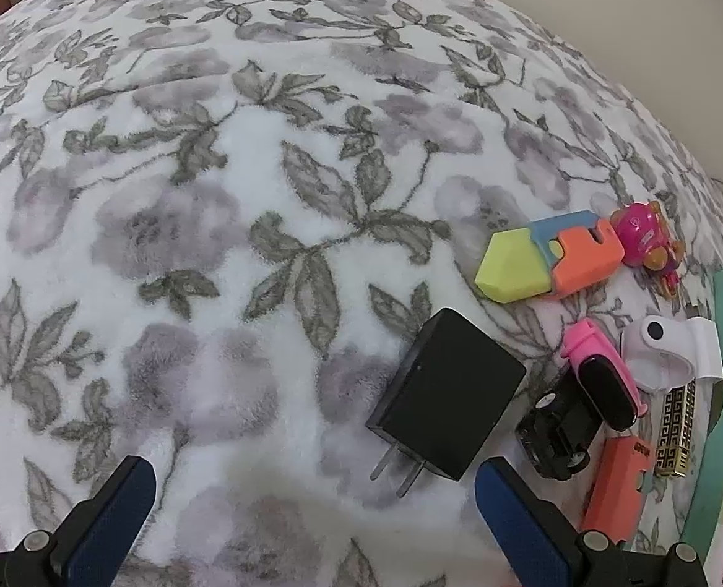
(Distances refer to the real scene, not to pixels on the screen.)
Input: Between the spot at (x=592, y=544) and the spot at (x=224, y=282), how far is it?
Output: It comes to 15.8 cm.
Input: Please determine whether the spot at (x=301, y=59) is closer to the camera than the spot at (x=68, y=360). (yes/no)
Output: No.
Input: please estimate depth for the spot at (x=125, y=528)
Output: Roughly 7.2 cm.
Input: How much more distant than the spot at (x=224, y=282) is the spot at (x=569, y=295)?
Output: The gap is 3.8 cm.
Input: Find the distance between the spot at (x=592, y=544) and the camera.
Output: Estimated at 6.1 cm.
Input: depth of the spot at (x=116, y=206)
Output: Around 15.9 cm.
